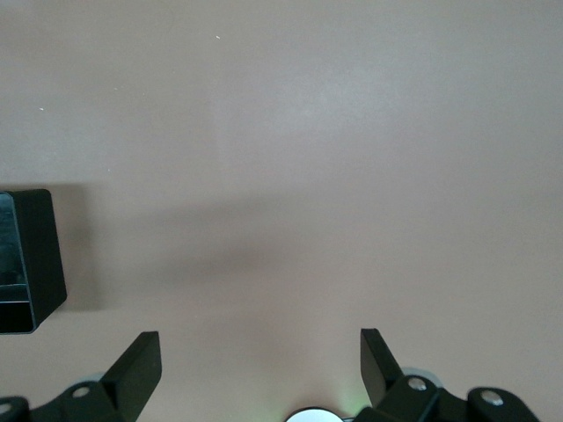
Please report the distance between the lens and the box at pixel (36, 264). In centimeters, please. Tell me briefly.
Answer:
It's roughly 55.8 cm from the lens.
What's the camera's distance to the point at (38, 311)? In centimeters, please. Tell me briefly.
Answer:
It's 56.1 cm away.
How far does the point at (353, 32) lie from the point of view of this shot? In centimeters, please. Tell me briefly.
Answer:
I'd estimate 56.2 cm.
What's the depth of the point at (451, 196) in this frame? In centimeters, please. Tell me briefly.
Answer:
Around 61.2 cm.
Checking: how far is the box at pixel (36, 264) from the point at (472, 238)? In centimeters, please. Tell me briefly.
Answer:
Straight line: 76.3 cm.
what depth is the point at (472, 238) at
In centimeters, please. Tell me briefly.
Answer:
Looks like 62.6 cm.
